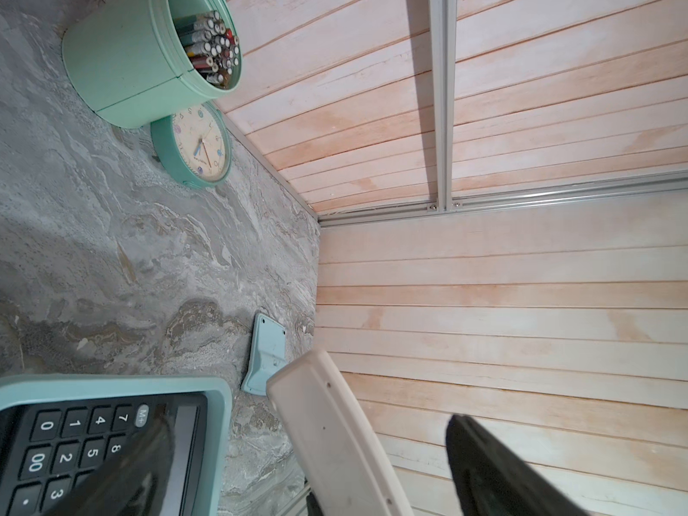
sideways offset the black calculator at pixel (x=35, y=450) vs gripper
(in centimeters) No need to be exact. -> Looks like 18 cm left.
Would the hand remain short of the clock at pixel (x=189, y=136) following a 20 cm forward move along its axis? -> yes
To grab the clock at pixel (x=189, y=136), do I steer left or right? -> That's left.
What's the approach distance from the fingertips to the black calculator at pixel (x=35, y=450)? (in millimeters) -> Roughly 53 mm ahead of the tips.
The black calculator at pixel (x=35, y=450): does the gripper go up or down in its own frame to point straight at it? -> You'd move down.
